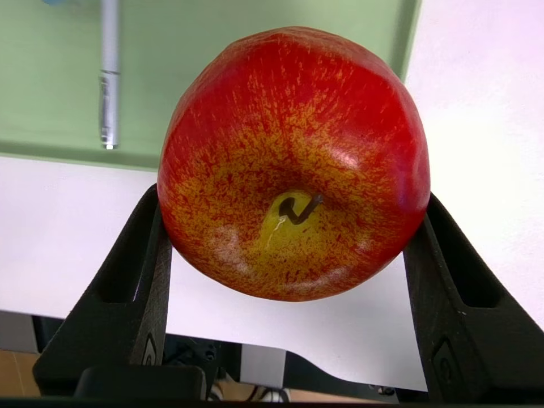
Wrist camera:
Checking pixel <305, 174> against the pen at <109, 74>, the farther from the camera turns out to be the pen at <109, 74>.
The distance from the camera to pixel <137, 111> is 22.6 centimetres.
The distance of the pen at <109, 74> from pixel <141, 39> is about 2.8 centimetres.
